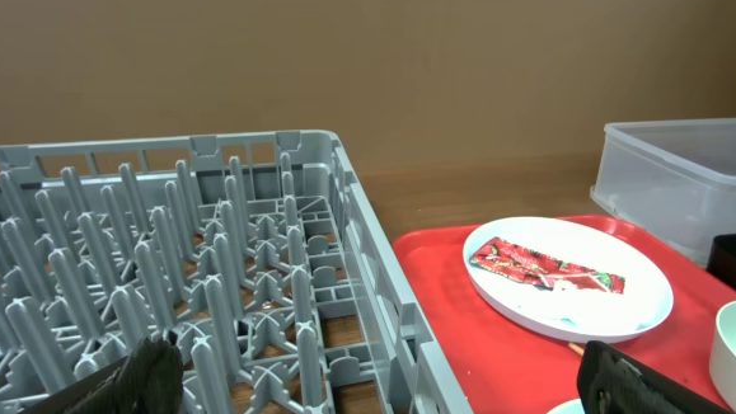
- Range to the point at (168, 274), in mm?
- 361 millimeters
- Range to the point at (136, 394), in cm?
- 7.9 centimeters
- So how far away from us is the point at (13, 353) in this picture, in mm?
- 298 millimeters
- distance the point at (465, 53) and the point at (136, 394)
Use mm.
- 609 millimeters
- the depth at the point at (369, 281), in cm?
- 30.4 centimeters
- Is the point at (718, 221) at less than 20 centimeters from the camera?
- nope
